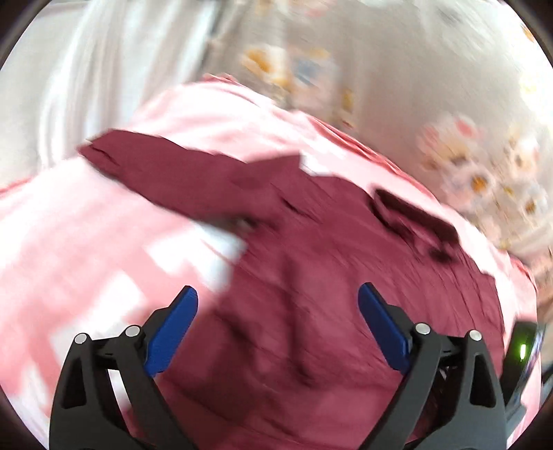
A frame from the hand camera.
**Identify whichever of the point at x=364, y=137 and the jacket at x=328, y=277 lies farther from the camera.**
the point at x=364, y=137

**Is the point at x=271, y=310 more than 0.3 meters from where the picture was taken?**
no

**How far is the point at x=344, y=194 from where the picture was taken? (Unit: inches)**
13.9 inches

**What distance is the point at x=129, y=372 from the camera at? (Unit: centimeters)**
4.1 centimeters

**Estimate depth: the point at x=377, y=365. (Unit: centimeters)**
15.1 centimeters

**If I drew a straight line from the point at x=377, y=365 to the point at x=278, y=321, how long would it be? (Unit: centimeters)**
10.7 centimeters

